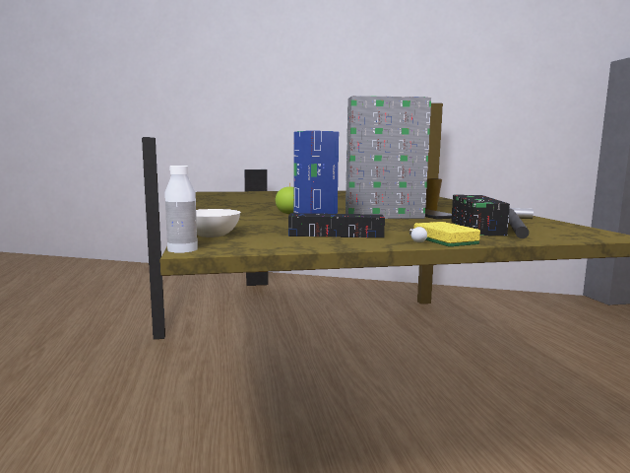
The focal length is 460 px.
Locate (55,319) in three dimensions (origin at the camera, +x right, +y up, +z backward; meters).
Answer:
(-1.454, -0.466, -2.530)

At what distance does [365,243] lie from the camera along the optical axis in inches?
33.77

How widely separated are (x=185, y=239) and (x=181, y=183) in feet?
0.31

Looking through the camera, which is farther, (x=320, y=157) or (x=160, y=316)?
(x=160, y=316)

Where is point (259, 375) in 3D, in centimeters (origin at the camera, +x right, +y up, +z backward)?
(-23.5, -58.9, -193.2)

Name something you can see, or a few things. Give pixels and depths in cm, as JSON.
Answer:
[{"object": "hammer", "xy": [517, 222], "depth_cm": 98.0}, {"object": "box", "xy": [387, 156], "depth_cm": 115.8}]

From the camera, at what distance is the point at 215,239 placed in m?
0.88

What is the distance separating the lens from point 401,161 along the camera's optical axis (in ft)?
3.82

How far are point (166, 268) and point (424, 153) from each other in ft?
2.38

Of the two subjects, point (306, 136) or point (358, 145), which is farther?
point (358, 145)

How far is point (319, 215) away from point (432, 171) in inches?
77.52

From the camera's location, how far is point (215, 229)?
881 millimetres

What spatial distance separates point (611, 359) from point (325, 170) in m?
1.92

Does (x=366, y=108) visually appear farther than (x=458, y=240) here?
Yes

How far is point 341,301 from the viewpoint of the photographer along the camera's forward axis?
9.605 feet

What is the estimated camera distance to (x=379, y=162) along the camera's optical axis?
1.16 m

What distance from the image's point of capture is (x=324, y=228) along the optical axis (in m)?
0.92

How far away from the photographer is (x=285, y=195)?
1223 millimetres
